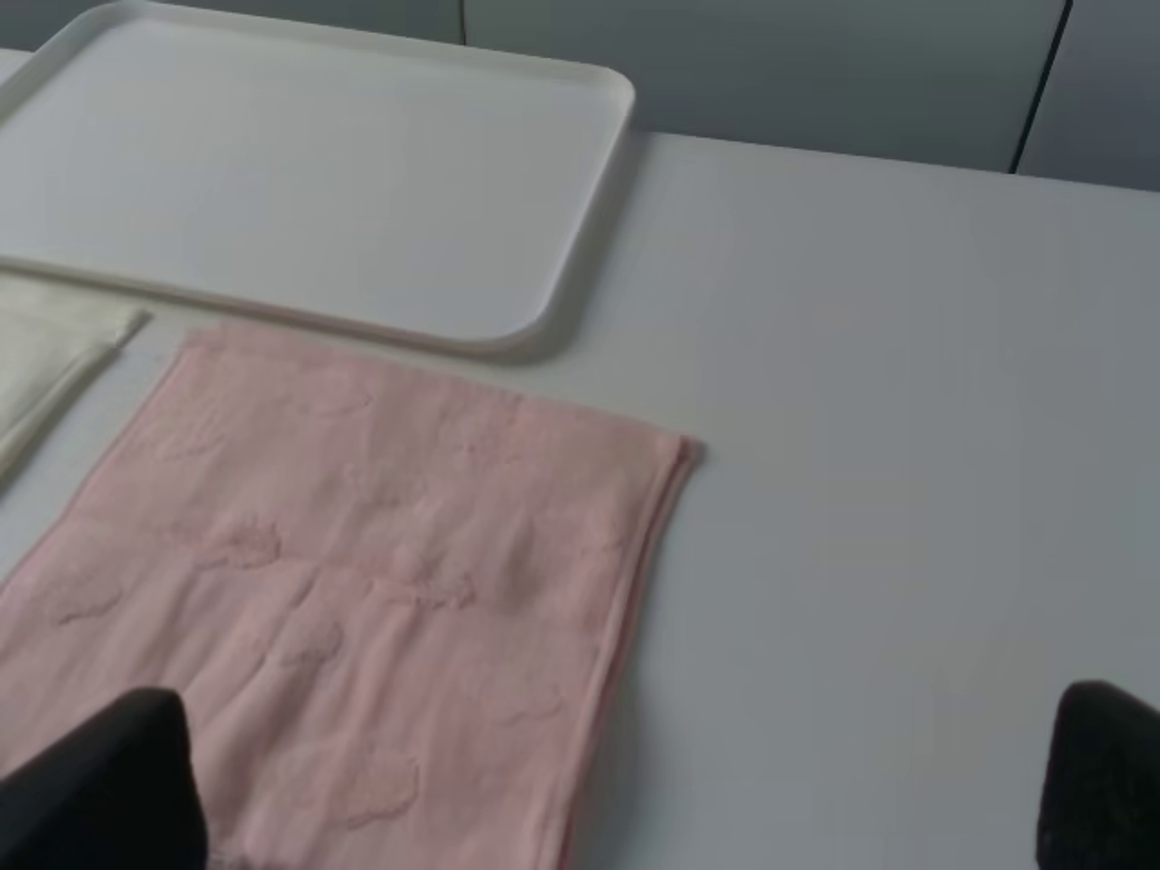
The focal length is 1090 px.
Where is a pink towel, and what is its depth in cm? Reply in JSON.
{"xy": [376, 562], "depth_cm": 44.2}
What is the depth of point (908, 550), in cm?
45.2
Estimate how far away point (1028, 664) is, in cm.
41.6
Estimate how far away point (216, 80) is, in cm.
69.4
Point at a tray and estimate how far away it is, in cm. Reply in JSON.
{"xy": [323, 176], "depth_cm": 62.5}
